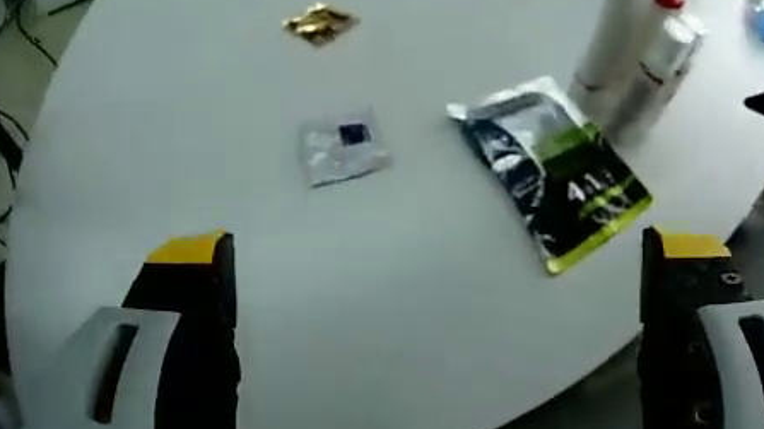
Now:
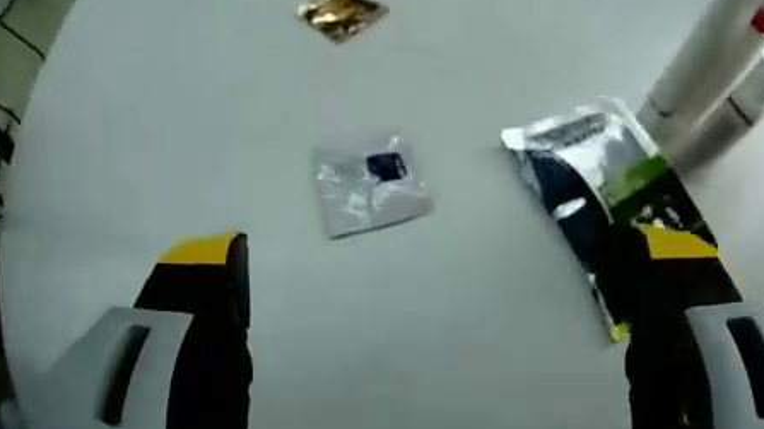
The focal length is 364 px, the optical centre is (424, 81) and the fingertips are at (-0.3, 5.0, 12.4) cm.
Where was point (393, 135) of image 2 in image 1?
[362, 110]
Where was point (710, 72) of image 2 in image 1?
[625, 48]
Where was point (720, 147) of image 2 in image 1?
[640, 108]
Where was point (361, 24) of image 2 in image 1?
[336, 32]
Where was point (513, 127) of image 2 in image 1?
[457, 102]
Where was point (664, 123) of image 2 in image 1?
[592, 97]
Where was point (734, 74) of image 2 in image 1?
[645, 46]
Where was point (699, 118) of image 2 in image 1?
[622, 88]
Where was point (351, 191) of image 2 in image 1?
[327, 152]
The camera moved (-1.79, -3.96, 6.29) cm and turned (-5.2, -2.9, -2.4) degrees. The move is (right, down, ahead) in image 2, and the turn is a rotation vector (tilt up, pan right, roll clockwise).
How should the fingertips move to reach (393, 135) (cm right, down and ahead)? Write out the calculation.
Match in image 1: (362, 110)
Lens distortion: small
Corrected for the turn = (362, 110) rotated by (5.2, 2.9, 2.4) degrees = (381, 75)
Parallax in y = 75 − 135 = -60 px
Pixels from centre = 75 − 81 = -6 px
Depth = (focal length × move down − pixels from centre × move ahead) ÷ parallax = (364 × (-3.96) − (-6) × 6.29) ÷ (-60) = (-1441.44 − (-37.74)) ÷ (-60) = -1403.7 ÷ (-60) = 23.4 cm
Right of the camera = (x − centre x) × depth ÷ focal length = (393 − 424) × 23.4 ÷ 364 = -2.0 cm
Down from the camera = (y − centre y) × depth ÷ focal length = (135 − 81) × 23.4 ÷ 364 = 3.5 cm
From the fingertips = (right, down, depth) − fingertips = (-2.0, 3.5, 23.4) − (-0.3, 5.0, 12.4) = (-1.7, -1.5, 11.0) cm
Would closing now pinch that exact spot? no
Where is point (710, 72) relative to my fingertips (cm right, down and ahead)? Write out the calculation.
Match in image 1: (625, 48)
Lens distortion: too large to triangulate
Depth ≈ 18.7 cm
Right of the camera ≈ 19.0 cm
Down from the camera ≈ -0.6 cm
From the fingertips = (right, down, depth) − fingertips = (19.0, -0.6, 18.7) − (-0.3, 5.0, 12.4) = (19.3, -5.6, 6.3) cm
Would closing now pinch that exact spot? no
